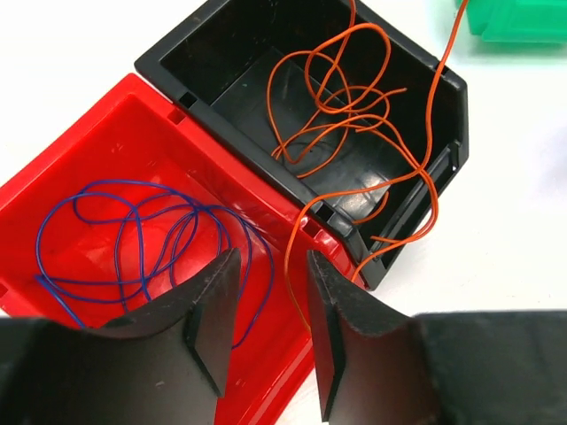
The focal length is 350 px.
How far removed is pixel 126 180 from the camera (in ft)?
0.720

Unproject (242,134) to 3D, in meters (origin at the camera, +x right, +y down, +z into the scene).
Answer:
(-0.022, -0.042, 0.174)

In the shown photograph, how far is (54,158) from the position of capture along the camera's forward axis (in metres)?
0.166

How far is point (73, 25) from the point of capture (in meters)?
0.261

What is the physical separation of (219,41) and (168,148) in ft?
0.236

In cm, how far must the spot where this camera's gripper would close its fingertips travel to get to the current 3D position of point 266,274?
9.1

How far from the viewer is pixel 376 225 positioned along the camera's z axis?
24.5 cm

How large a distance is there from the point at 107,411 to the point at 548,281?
0.306m

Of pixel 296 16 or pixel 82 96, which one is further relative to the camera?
pixel 82 96

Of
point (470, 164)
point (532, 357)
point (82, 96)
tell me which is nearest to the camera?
point (532, 357)

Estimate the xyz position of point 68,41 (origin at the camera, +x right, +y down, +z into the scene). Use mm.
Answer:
(-163, -133, 258)

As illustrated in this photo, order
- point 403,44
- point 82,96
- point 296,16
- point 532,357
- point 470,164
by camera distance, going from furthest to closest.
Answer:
1. point 470,164
2. point 82,96
3. point 296,16
4. point 403,44
5. point 532,357

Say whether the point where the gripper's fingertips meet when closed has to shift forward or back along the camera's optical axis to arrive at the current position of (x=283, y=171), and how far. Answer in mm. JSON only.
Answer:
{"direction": "forward", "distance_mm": 22}

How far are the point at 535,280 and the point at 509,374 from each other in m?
0.284

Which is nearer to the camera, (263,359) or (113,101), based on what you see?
(113,101)

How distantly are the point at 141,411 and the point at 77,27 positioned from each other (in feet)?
0.965

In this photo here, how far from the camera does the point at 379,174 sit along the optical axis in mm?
258

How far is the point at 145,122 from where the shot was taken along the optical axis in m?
0.194

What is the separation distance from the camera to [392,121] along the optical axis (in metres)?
0.247

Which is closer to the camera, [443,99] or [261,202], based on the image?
[261,202]

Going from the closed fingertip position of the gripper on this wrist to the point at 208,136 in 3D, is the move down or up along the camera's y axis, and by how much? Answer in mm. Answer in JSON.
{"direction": "up", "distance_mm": 57}

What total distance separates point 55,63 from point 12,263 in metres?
0.166

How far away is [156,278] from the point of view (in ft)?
0.747

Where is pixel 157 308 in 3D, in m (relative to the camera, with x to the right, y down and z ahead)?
(-0.032, 0.023, 0.085)

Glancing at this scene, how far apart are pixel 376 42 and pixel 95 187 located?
0.614ft

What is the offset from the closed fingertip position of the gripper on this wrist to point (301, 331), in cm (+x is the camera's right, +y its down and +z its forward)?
(1.5, 4.9, 4.7)

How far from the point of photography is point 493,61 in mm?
294
